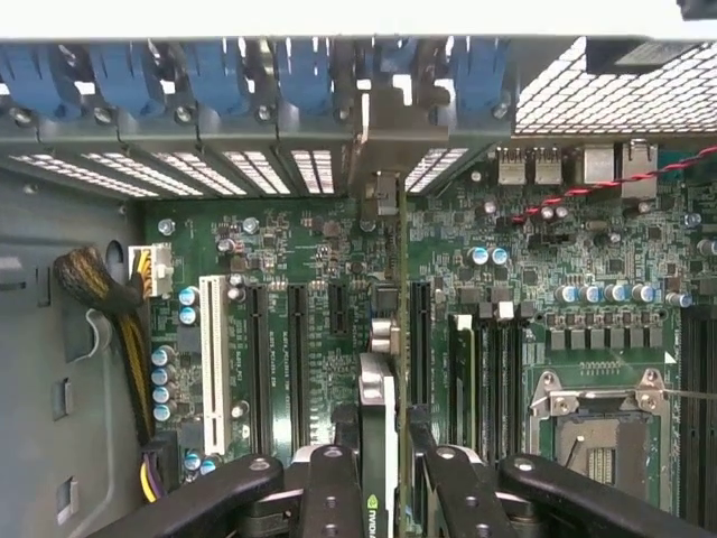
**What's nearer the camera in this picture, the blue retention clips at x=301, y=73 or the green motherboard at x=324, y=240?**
the blue retention clips

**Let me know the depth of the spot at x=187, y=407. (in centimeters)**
22.1 cm

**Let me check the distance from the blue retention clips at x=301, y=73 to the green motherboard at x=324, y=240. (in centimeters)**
12.6 cm

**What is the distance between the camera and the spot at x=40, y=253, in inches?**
6.0 in

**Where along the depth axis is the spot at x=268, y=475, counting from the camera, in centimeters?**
9.6 cm

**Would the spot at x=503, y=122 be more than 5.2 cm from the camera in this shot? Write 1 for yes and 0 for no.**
1

